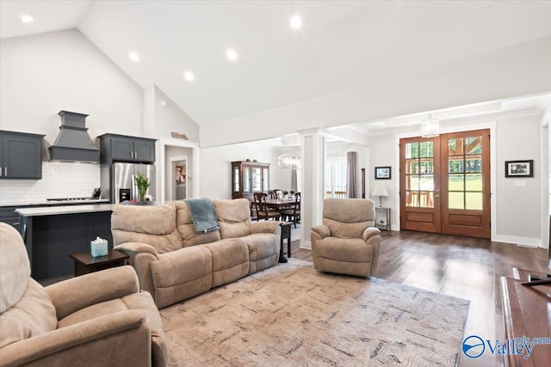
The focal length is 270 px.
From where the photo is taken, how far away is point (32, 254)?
3.12m

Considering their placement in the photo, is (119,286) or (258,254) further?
(258,254)

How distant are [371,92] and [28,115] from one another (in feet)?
20.3

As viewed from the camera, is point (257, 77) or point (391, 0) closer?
point (391, 0)

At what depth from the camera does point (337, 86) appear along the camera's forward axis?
450 centimetres

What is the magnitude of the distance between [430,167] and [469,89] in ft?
10.4

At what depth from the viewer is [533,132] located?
508 centimetres

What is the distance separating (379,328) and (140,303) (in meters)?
1.84

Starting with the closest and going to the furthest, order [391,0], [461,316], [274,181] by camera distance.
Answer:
1. [461,316]
2. [391,0]
3. [274,181]

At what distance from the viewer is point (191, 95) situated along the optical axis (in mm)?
6309

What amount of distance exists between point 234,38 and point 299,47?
1084 millimetres

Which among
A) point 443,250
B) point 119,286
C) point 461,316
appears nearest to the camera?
point 119,286

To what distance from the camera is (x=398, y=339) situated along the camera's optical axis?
211 cm

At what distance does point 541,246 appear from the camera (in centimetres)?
489

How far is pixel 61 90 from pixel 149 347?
6284 mm

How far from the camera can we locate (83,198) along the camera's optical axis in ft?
18.6

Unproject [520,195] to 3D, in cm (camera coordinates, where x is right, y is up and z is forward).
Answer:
(465, -23, 521)

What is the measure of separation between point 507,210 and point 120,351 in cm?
665

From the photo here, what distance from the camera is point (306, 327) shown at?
2.28 meters

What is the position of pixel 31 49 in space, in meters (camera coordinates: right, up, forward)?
(-4.63, 2.55, 5.21)

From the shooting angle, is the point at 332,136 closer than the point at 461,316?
No

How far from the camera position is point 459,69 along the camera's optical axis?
3.52m

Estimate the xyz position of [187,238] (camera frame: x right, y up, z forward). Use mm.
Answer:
(-1086, -678, 3383)
